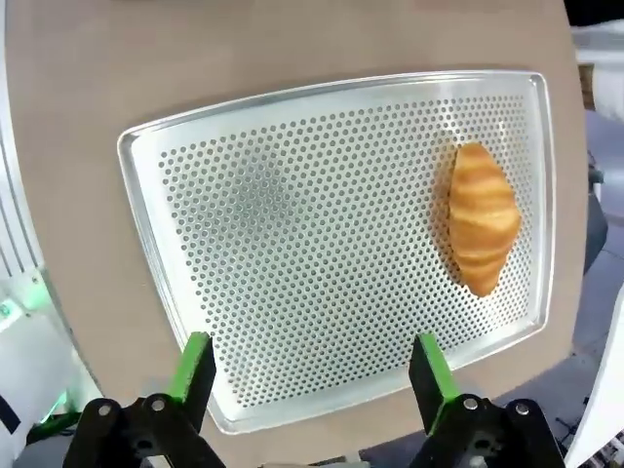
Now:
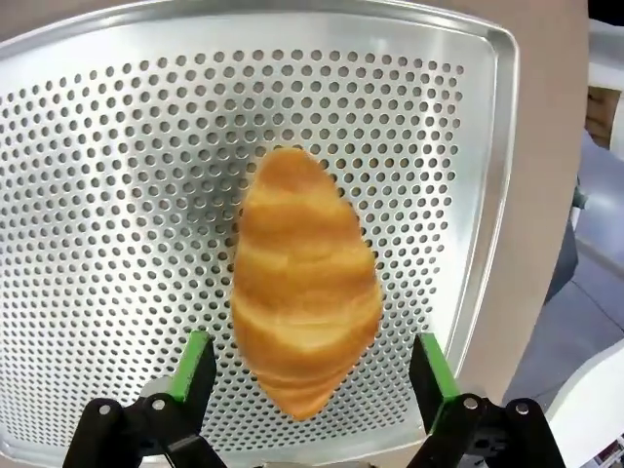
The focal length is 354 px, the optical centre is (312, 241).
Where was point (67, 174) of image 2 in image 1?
[356, 164]
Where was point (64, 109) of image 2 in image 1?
[353, 128]
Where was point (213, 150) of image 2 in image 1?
[431, 148]
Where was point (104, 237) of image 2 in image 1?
[377, 200]
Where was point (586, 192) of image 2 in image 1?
[602, 169]
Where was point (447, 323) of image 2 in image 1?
[539, 236]
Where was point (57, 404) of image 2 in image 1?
[309, 345]
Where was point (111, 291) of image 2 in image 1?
[378, 234]
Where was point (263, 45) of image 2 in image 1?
[446, 96]
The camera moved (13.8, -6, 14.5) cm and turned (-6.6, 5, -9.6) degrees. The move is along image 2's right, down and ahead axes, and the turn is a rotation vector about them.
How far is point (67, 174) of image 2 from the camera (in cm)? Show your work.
Same point in image 1: (356, 164)
Lens distortion: too large to triangulate
Estimated depth ≈ 13.4 cm
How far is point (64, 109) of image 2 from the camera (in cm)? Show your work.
Same point in image 1: (353, 128)
Lens distortion: too large to triangulate
Estimated depth ≈ 12.2 cm
